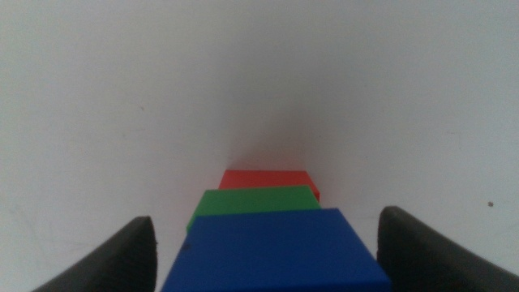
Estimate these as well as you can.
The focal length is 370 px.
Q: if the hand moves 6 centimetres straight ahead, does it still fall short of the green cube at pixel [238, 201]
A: No
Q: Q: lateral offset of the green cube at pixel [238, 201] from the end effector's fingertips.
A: 1.3 centimetres to the left
